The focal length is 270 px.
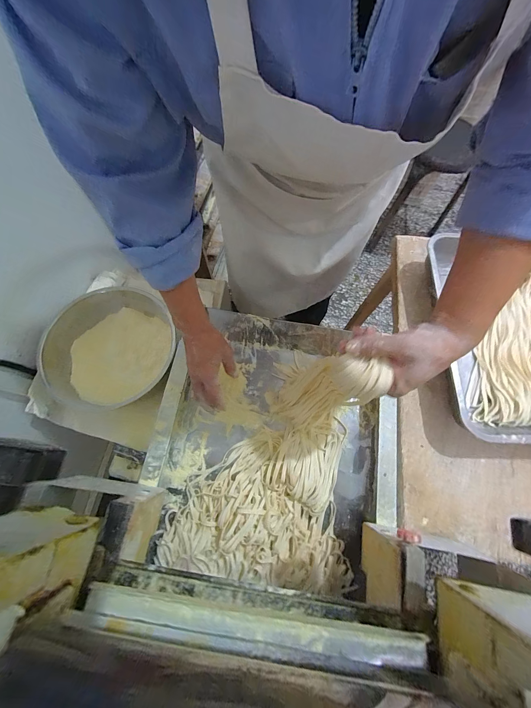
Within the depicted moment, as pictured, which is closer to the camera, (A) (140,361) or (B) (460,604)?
(B) (460,604)

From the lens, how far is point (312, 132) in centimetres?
21.3

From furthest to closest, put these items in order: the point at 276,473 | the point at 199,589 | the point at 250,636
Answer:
the point at 276,473, the point at 199,589, the point at 250,636

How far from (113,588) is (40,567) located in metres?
0.062

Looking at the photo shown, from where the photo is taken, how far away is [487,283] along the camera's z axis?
10.47 inches

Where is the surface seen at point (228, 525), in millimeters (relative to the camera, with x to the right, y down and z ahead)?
(-60, 278, 434)

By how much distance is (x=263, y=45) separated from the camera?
6.62 inches

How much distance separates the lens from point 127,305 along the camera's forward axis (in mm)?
598

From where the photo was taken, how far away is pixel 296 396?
49.8cm

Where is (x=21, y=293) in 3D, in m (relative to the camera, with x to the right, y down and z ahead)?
(-0.451, -0.111, 0.495)

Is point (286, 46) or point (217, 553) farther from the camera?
point (217, 553)

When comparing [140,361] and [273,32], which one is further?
[140,361]

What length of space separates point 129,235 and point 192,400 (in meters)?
0.317

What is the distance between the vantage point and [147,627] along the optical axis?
0.675ft

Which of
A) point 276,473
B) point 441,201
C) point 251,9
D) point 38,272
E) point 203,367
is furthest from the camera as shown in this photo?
point 441,201

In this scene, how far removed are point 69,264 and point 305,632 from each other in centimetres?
74.3

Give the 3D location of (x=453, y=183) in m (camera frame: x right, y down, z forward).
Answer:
(1.059, -0.961, 1.504)

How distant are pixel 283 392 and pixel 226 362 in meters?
0.146

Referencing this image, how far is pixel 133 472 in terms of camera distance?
0.495 m

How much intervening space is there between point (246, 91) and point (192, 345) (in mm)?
287

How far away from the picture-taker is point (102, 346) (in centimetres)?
59.6

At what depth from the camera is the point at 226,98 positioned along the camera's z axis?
0.657 ft

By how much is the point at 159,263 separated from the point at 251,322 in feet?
0.805
